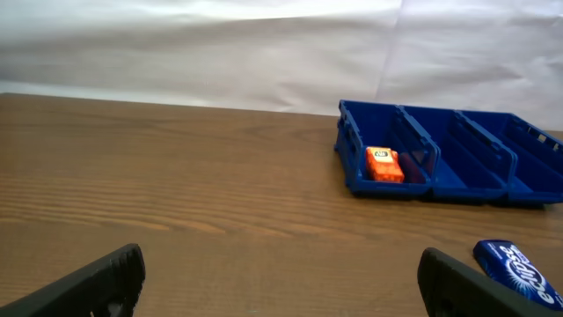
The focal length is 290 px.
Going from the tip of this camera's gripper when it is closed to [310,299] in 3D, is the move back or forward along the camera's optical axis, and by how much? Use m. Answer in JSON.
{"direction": "forward", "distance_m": 0.163}

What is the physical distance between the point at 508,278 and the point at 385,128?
0.274 metres

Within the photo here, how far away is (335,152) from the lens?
19.21 inches

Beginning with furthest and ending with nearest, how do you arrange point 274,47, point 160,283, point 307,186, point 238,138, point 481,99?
point 481,99 → point 274,47 → point 238,138 → point 307,186 → point 160,283

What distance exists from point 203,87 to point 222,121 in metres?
0.093

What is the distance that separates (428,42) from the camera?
1.752 feet

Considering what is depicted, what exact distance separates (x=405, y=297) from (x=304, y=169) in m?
0.220

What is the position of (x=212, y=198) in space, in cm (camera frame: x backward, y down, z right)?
(-36.6, 5.0, -8.1)

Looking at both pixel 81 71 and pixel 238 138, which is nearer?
pixel 238 138

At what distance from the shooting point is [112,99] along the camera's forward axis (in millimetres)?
603

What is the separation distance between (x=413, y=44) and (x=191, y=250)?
1.729 feet

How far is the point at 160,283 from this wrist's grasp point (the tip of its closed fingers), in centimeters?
21.1

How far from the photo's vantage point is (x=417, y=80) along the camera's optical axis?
1.881 feet

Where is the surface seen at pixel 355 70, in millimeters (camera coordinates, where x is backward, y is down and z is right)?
(-563, -175, 159)

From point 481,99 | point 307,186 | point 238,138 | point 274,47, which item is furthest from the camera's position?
point 481,99

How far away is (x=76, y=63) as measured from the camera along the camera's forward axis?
1.852 feet

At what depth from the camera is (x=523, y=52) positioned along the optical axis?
543 millimetres

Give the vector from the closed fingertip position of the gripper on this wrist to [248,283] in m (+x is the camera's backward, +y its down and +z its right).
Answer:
(-0.172, 0.082, -0.026)

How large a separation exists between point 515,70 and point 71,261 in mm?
785

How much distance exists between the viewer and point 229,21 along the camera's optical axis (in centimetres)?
52.3

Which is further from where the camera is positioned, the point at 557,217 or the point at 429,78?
the point at 429,78

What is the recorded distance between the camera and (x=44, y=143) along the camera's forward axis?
1.455 feet

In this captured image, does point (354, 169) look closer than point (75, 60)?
Yes

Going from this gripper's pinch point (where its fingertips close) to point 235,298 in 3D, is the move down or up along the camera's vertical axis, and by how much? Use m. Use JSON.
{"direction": "down", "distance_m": 0.089}

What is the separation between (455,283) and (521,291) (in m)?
0.272

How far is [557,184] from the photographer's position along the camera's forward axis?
1.268 feet

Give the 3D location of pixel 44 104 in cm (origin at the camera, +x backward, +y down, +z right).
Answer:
(-56.1, -10.9, -45.9)
